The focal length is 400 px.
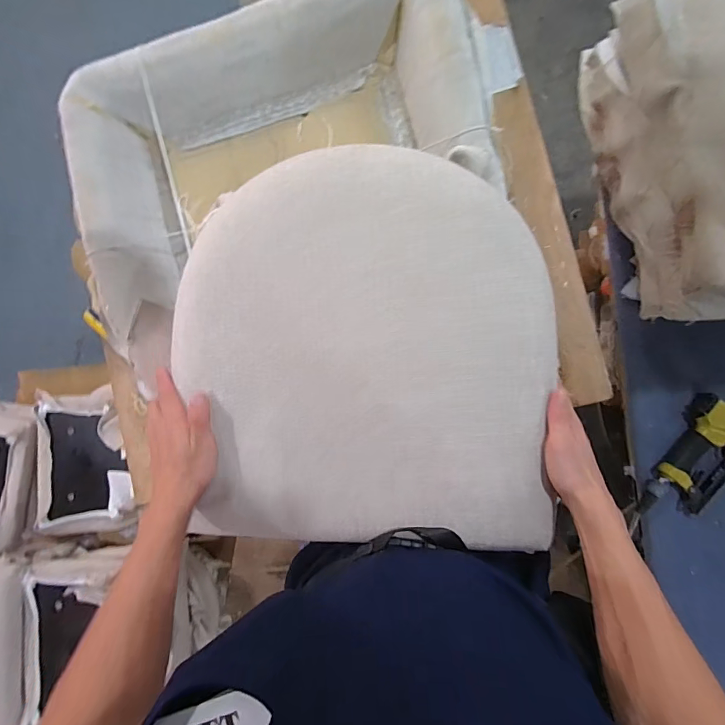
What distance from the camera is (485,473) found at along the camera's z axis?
423 millimetres

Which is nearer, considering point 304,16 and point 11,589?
point 304,16

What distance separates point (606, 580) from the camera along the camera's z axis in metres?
0.366

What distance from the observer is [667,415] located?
764 millimetres

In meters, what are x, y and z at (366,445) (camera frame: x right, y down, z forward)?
(0.005, 0.092, 0.440)

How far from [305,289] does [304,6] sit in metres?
0.407

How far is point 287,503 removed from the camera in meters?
0.452

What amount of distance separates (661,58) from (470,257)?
1.433 ft

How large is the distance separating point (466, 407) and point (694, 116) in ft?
1.604

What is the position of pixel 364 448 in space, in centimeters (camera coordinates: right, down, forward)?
(0.3, 9.5, 44.0)

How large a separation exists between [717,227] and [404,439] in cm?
50.3

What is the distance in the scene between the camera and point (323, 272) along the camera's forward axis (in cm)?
43.5

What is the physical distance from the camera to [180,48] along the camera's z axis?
55.2 centimetres

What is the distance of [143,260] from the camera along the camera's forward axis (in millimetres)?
593

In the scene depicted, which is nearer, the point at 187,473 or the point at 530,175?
the point at 187,473

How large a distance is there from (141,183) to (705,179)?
31.21 inches

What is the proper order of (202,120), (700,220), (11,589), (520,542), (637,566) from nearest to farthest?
(637,566), (520,542), (700,220), (202,120), (11,589)

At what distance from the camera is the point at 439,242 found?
0.418 m

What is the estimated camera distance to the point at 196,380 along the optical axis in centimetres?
45.7

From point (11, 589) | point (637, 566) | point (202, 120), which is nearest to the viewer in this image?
point (637, 566)

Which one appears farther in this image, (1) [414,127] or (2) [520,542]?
(1) [414,127]

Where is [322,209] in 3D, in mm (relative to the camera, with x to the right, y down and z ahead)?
(-43, -164, 434)

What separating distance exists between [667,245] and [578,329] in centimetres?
25.9
